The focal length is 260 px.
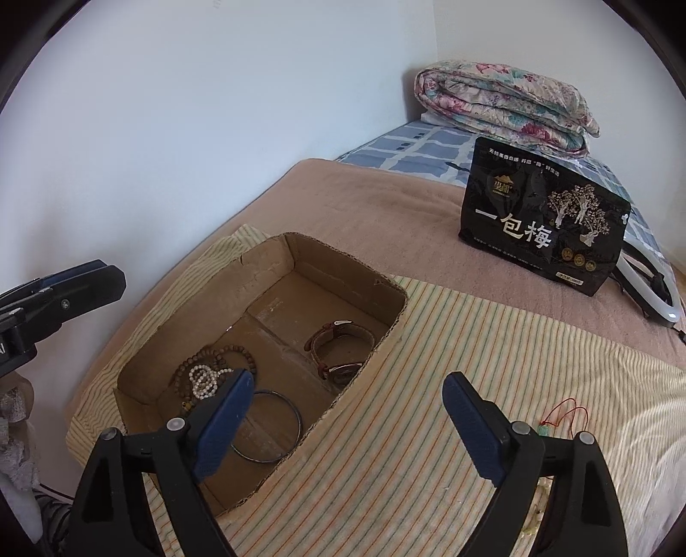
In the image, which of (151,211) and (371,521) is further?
(151,211)

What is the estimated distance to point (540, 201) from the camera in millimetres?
245

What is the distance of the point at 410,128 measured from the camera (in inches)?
32.34

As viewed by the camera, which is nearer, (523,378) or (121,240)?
(523,378)

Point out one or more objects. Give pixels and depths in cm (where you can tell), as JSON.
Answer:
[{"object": "white ring light", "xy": [656, 287]}, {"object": "black snack bag", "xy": [543, 214], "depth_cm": 25.1}, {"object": "open cardboard box", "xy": [377, 356], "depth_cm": 19.9}, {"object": "dark bangle", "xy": [275, 426]}, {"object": "green charm", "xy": [564, 416]}, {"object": "brown bead necklace", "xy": [218, 357]}]

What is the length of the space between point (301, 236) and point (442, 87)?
94.1 centimetres

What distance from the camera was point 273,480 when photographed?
0.179 metres

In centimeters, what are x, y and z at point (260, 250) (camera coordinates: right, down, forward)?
(-9.3, -5.1, 27.5)

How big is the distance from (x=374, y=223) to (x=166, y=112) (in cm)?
38.4

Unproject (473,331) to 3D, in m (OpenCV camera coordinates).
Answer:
(0.132, 0.035, 0.250)

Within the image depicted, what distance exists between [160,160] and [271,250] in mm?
259

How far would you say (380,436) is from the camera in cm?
19.6

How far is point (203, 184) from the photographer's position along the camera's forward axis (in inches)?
15.05

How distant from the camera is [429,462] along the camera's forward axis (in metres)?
0.176

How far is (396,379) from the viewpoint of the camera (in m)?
0.229

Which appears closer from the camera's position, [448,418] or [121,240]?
[448,418]

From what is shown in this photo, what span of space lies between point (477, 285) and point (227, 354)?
11.66 inches

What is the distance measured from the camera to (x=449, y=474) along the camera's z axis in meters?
0.166
